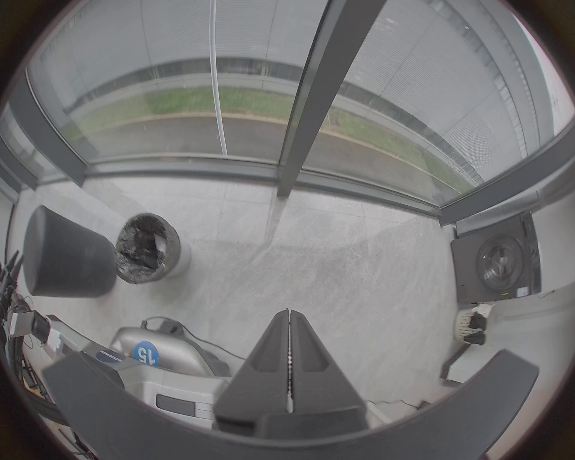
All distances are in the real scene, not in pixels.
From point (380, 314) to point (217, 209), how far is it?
1.024m

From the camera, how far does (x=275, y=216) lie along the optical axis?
2.527 ft

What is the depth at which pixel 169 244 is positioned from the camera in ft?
1.368

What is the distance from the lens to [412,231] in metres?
0.950

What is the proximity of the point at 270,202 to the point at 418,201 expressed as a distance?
3.800ft

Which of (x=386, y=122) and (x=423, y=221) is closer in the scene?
(x=386, y=122)

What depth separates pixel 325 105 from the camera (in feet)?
1.072

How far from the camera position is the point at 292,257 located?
723mm

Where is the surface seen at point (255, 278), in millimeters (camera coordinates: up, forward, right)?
(-211, 661, -140)

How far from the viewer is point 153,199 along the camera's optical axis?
658 millimetres

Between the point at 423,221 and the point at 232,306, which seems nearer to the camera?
the point at 232,306

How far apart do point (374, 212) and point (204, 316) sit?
1090 millimetres

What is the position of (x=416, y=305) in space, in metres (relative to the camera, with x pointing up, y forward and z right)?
(-0.491, 0.780, 0.854)

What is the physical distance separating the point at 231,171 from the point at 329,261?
2.224 ft

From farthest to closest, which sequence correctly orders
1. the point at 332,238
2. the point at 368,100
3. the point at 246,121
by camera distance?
the point at 332,238
the point at 246,121
the point at 368,100

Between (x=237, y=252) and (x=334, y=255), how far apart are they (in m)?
0.475

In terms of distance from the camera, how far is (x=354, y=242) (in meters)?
0.816

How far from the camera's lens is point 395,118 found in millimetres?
466

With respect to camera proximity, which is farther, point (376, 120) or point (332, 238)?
point (332, 238)

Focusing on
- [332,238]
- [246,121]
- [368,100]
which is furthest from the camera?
[332,238]

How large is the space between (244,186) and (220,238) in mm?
298

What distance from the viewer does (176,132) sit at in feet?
1.793

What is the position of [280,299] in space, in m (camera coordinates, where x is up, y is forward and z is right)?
(-0.303, 0.652, -0.029)
